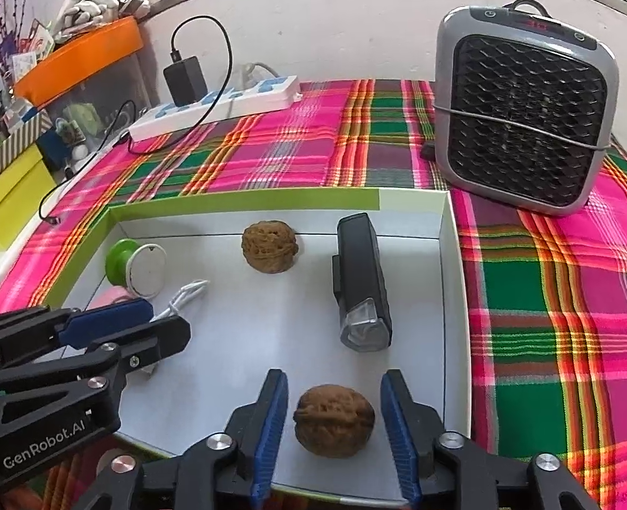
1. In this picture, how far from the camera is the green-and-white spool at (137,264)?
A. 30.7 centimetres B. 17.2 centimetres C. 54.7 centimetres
B. 17.2 centimetres
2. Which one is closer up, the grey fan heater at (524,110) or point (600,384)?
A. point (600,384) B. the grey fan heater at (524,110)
A. point (600,384)
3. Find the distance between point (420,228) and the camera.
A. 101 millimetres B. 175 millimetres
B. 175 millimetres
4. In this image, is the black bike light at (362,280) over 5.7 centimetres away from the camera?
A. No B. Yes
B. Yes
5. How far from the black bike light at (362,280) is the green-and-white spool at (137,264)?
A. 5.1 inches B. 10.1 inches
A. 5.1 inches
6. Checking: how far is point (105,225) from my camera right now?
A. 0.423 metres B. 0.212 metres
B. 0.212 metres
